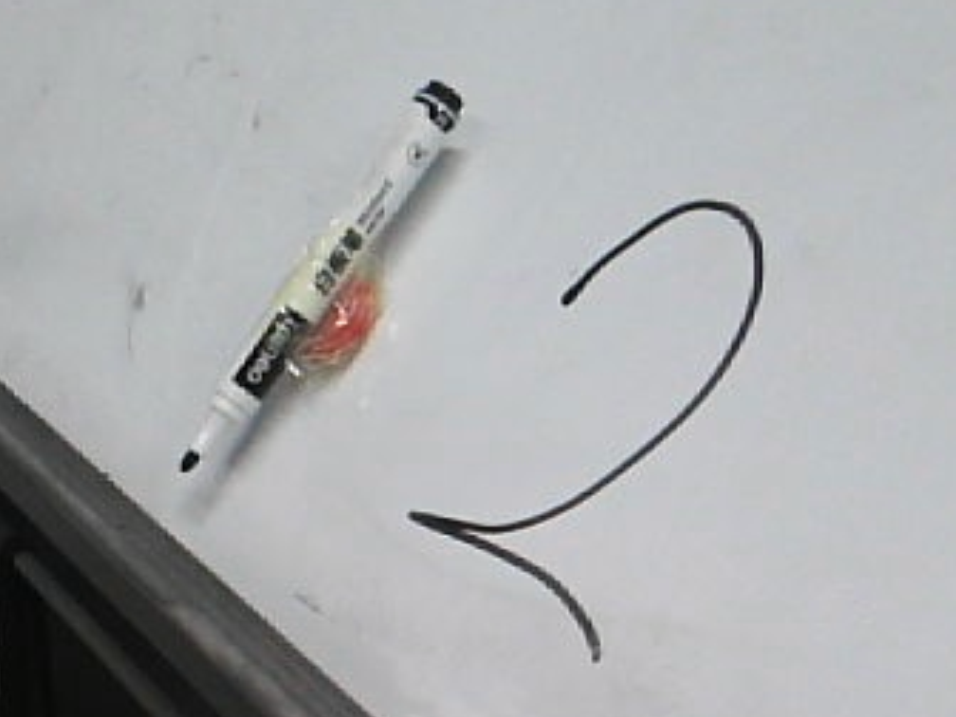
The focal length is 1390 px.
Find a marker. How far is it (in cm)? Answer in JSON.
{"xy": [314, 283], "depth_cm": 41.1}
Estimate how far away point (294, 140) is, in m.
0.477
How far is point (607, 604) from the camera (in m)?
0.339
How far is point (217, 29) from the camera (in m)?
0.528
